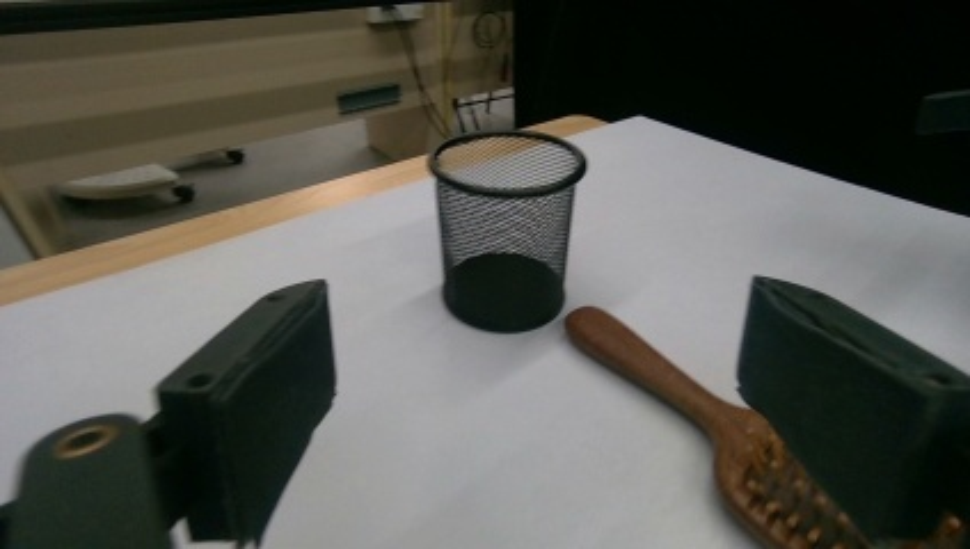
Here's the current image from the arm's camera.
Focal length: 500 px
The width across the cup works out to 7.2 centimetres.
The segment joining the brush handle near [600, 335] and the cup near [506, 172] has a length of 11.6 centimetres.
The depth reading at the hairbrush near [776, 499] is 19.5 centimetres.
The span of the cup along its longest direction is 12.1 centimetres.
